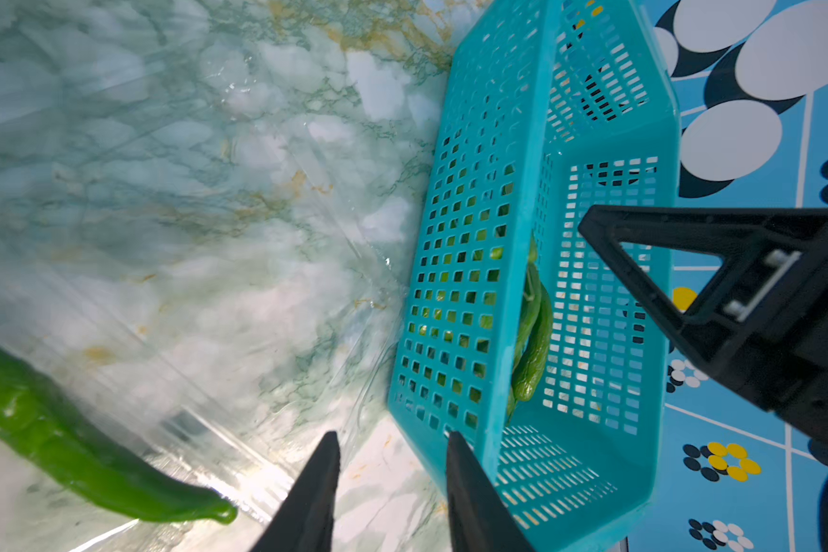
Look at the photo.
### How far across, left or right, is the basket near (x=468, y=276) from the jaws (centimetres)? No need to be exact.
About 4 centimetres right.

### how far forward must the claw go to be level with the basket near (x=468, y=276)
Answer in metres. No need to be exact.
0.08 metres from the fingertips.

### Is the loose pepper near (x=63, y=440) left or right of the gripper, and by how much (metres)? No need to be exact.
0.11 metres left to line up with the loose pepper near (x=63, y=440).

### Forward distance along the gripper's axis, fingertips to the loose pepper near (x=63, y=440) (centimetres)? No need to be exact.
The loose pepper near (x=63, y=440): 1 centimetre.

